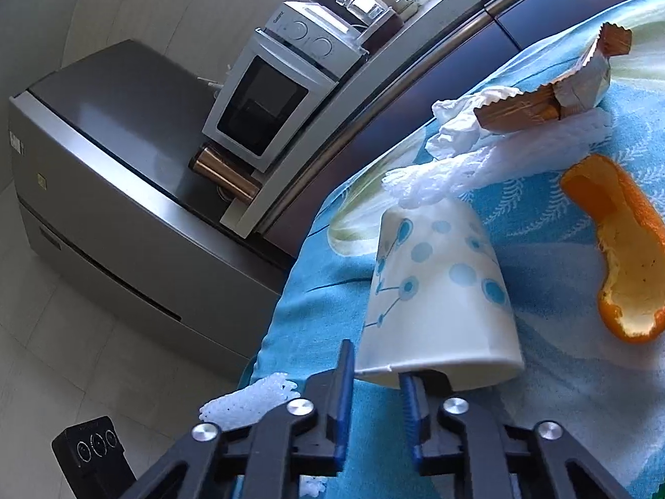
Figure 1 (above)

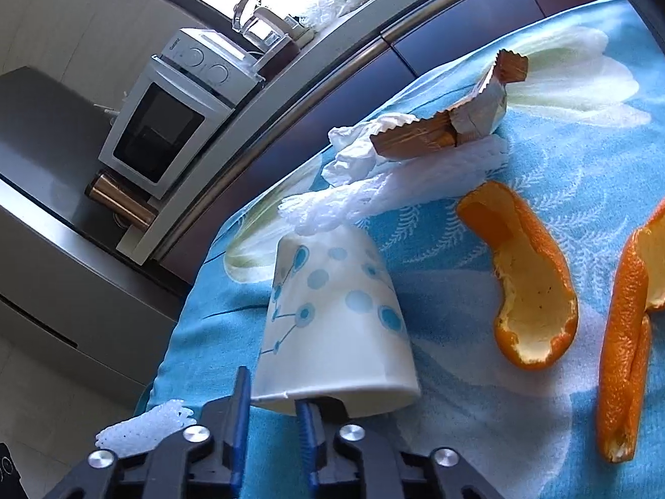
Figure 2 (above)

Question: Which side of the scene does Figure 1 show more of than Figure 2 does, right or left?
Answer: left

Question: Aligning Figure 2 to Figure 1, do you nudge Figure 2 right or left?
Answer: right

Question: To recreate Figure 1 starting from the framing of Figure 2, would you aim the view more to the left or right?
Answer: left

